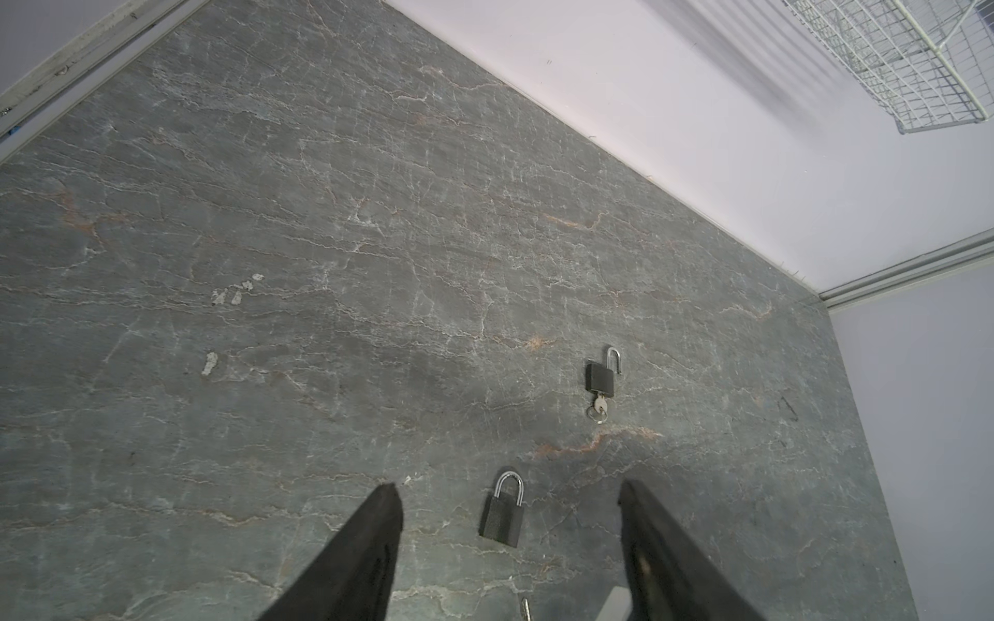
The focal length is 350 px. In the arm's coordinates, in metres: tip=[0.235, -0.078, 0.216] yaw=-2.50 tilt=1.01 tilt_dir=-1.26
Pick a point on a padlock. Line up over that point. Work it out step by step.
Padlock: at (502, 514)
Spot straight below the gripper: (370, 498)
Gap right in the image ≈ 0.102 m
Gap up in the image ≈ -0.012 m
Image right, in the arm's axes = (cos(yaw), sin(yaw)) = (cos(-2.50), sin(-2.50)) = (-0.801, -0.598)
Image up, in the arm's axes = (-sin(yaw), cos(yaw)) = (0.598, -0.801)
Move = gap right * image right + gap up * image up = 0.102 * (-0.801, -0.598) + (-0.012) * (0.598, -0.801) = (-0.089, -0.051) m
Goal = tip + move = (0.235, -0.078) + (-0.089, -0.051) = (0.146, -0.129) m
Distance to move = sqrt((-0.089)^2 + (-0.051)^2) = 0.103 m
Lined up to begin with (within 0.02 m)? 0.103 >= 0.02, so no
